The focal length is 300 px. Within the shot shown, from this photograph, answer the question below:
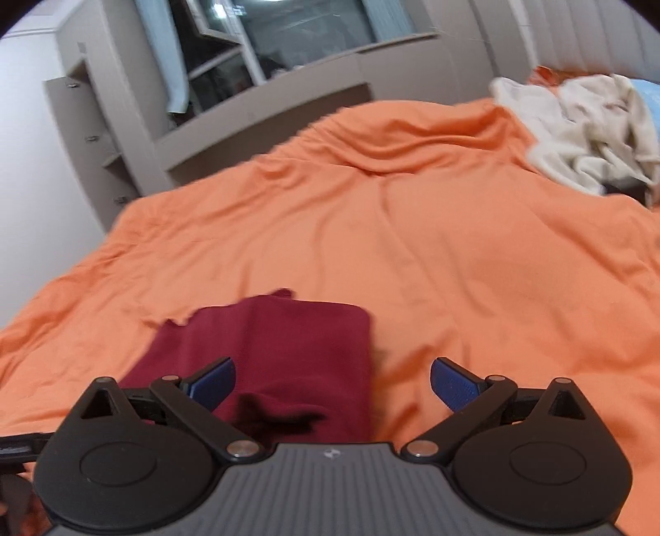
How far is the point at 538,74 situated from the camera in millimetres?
763

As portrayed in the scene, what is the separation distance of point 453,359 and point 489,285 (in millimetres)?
84

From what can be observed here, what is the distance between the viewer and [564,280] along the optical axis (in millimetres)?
208

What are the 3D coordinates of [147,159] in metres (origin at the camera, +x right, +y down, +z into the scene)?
(-1.237, -0.841, 1.631)

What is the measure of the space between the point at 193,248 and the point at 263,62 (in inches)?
83.90

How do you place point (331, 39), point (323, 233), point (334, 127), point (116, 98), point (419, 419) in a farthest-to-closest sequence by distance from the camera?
point (331, 39) → point (116, 98) → point (334, 127) → point (323, 233) → point (419, 419)

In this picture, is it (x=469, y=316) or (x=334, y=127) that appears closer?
(x=469, y=316)

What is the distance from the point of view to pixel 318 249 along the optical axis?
1.437 feet

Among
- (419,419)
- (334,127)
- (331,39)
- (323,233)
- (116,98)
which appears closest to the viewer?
(419,419)

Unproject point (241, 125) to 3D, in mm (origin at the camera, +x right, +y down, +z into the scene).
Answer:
(-534, -928, 1535)

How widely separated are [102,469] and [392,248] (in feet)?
1.135

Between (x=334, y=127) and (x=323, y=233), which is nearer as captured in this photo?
(x=323, y=233)

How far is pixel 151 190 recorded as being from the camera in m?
1.758

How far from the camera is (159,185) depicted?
1.738 meters

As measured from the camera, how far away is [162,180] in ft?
5.646

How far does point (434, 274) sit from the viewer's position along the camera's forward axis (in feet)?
0.962

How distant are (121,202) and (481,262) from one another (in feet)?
7.968

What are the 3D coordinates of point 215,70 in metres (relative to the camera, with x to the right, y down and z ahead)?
(-0.975, -1.786, 1.929)

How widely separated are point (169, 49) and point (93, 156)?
0.968 m

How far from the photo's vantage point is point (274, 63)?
197.4 cm

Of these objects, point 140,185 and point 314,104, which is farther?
point 140,185

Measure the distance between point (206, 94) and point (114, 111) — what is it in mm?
857

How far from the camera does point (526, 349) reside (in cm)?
19.9
